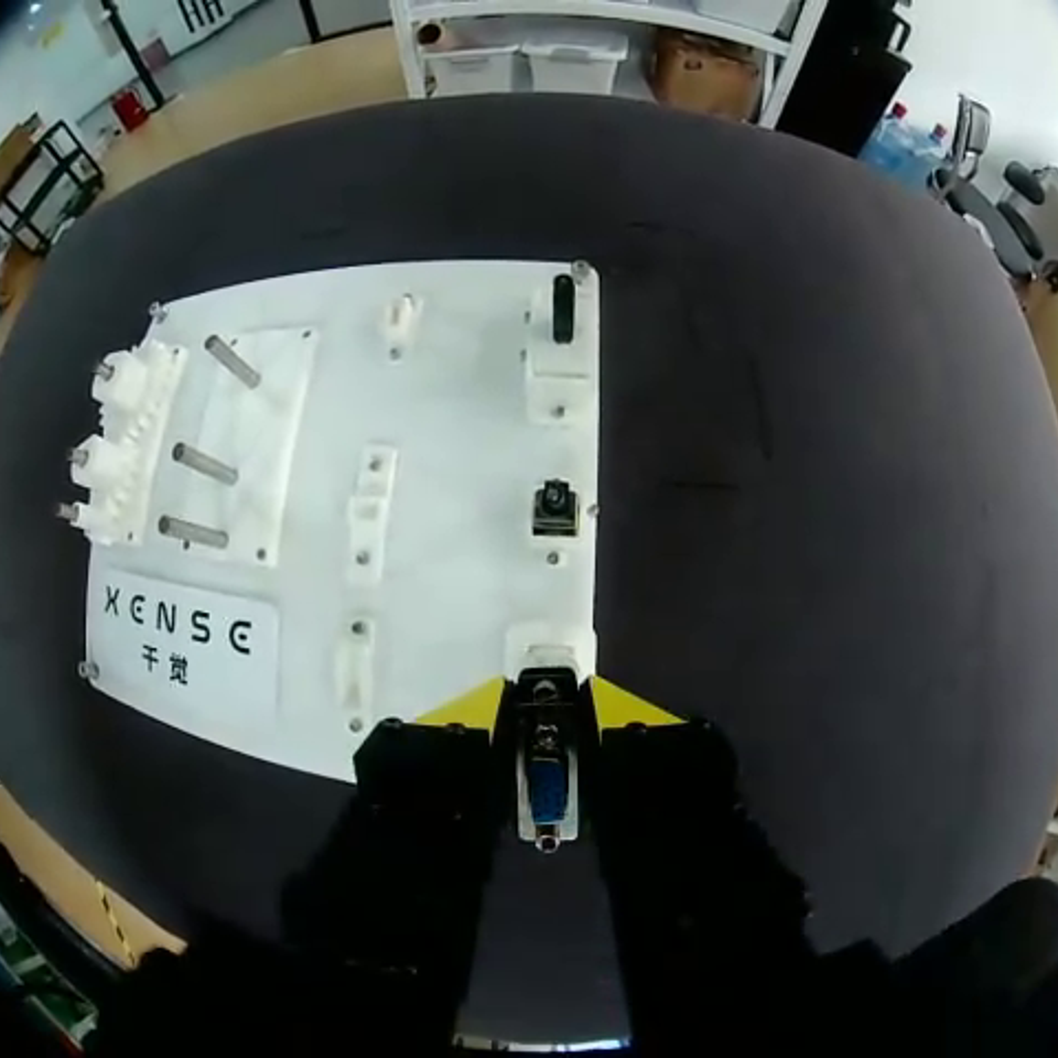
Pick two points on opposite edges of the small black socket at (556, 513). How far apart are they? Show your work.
Actual size ≈ 2.1 cm
Edge pixels: (556, 479), (556, 536)
Apparent size = 536 - 479 = 57 px
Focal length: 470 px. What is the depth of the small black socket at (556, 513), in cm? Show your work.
Distance = focal length · actual size / apparent size = 470 · 2.1 / 57 = 17.3 cm
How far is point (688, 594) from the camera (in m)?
0.19
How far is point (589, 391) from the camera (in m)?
0.19
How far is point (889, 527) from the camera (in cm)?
20.7
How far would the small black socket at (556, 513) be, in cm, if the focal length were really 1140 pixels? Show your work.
Distance = focal length · actual size / apparent size = 1140 · 2.1 / 57 = 42.0 cm
